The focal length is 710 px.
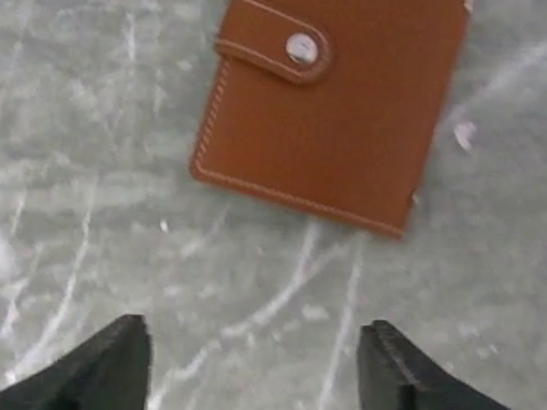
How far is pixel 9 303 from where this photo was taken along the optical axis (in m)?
0.244

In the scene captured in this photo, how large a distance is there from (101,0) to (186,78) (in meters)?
0.040

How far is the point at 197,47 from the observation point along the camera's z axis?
0.256 metres

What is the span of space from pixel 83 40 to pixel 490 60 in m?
0.149

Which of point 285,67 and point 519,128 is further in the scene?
point 519,128

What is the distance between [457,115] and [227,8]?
93mm

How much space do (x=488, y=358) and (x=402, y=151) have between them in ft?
0.278

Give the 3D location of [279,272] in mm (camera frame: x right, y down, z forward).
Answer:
(2, 24, 255)

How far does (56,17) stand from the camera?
25.1 centimetres

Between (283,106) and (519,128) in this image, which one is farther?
(519,128)

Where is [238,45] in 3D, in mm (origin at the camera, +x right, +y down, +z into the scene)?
(-12, -53, 240)

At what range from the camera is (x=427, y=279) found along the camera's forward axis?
26.0 cm

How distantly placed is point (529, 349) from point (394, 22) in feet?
0.429

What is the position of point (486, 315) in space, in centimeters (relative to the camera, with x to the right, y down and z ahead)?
(8.0, 4.1, 26.2)

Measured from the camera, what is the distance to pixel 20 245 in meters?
0.245

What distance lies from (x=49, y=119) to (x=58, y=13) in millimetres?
37

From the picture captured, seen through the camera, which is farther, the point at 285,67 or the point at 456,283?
the point at 456,283

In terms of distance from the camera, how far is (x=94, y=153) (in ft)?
0.819

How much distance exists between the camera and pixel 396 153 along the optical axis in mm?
249

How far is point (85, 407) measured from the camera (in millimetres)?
99

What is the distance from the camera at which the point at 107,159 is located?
250 mm
